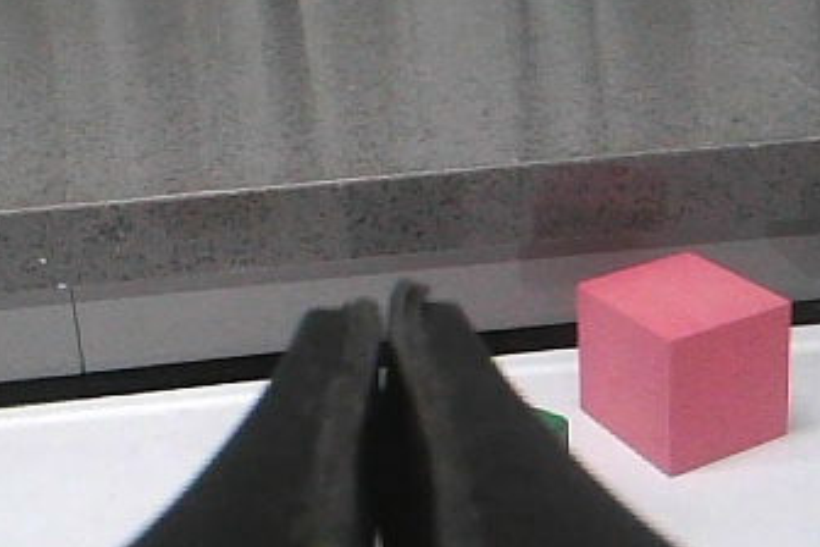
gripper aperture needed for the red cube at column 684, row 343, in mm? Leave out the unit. 82
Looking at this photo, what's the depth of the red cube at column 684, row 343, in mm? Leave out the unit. 453
